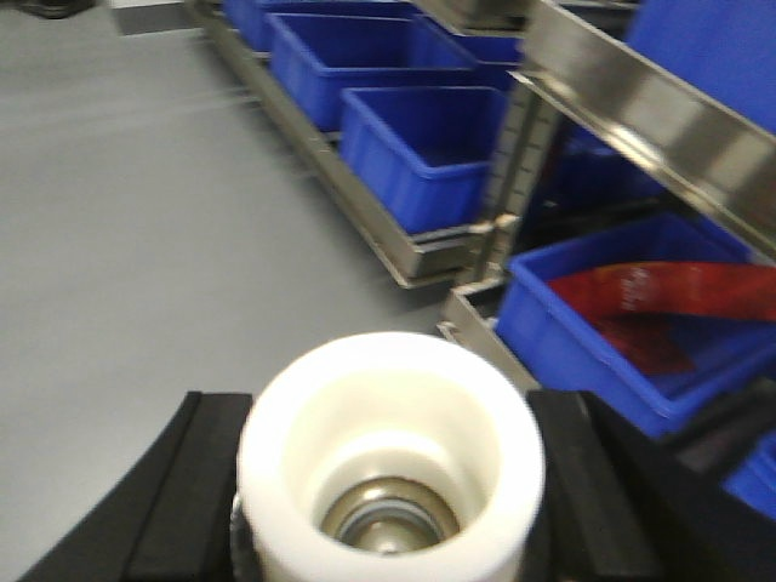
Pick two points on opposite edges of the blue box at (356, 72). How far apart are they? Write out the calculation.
Actual size ≈ 51.8 cm
Edge pixels: (273, 72), (471, 72)
Size in the image = 471 - 273 = 198 px
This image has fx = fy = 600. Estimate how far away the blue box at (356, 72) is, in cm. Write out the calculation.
Depth = focal length · actual size / size in the image = 600 · 51.8 / 198 = 157.0 cm
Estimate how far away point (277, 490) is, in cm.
10.0
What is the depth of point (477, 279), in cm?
125.1
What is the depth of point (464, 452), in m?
0.118
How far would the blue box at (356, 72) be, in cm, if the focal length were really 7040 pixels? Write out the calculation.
Depth = focal length · actual size / size in the image = 7040 · 51.8 / 198 = 1841.8 cm
